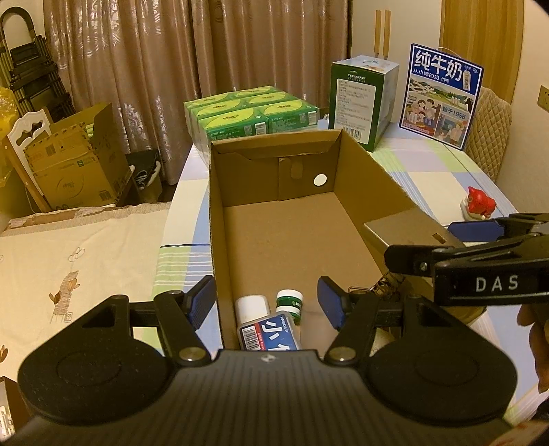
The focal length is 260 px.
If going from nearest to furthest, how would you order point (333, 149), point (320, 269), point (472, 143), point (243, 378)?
point (243, 378)
point (320, 269)
point (333, 149)
point (472, 143)

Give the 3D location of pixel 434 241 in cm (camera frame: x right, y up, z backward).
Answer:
(13.4, -1.9, -17.5)

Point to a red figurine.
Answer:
(479, 202)

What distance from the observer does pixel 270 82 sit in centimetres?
136.5

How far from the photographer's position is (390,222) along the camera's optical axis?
18.3cm

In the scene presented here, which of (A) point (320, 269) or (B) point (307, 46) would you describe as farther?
(B) point (307, 46)

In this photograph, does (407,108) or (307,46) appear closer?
(407,108)

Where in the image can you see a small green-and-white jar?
(290, 302)

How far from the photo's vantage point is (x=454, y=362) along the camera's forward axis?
46 mm

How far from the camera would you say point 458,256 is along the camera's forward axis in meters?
0.098

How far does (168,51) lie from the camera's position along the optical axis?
45.71 inches

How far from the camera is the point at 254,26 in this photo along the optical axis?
1.147 metres

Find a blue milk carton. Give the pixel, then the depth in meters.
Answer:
(443, 96), 0.552 meters

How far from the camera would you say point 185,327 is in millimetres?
73

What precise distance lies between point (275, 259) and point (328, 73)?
4.657 feet

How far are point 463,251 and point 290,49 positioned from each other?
1479 mm

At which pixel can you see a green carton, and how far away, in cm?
(364,100), 50.9 cm

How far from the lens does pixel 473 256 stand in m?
0.087

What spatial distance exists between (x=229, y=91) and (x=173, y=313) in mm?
1508

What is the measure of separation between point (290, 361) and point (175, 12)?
158.6cm

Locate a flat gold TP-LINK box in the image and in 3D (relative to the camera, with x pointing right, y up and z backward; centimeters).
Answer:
[405,233], at (10.5, -1.2, -17.6)

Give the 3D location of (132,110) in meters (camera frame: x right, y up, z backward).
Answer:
(-0.868, 0.685, -1.372)

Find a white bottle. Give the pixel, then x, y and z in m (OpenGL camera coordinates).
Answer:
(252, 305), at (-0.018, -0.103, -0.289)
